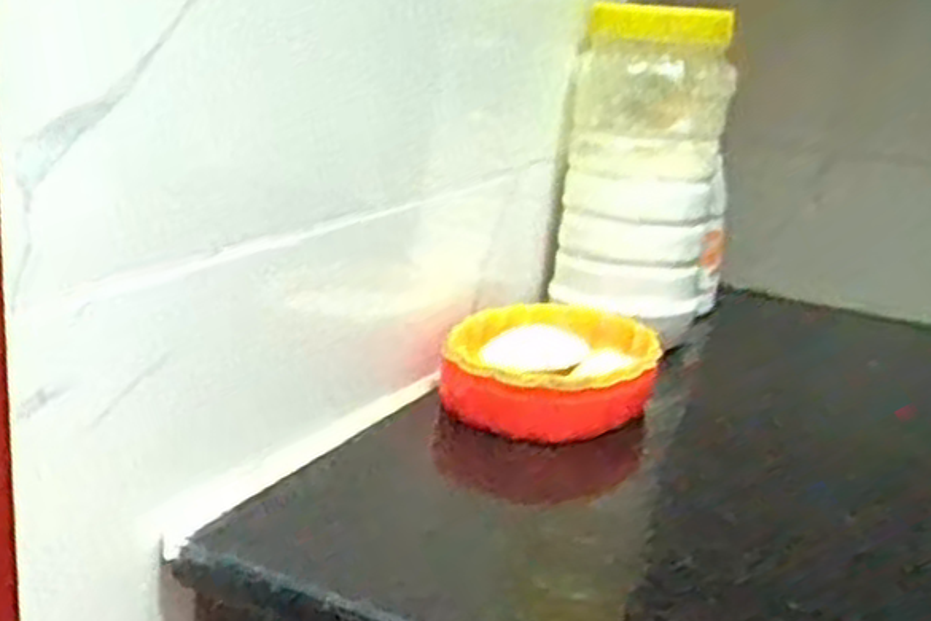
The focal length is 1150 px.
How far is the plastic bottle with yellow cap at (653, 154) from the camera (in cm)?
60.5
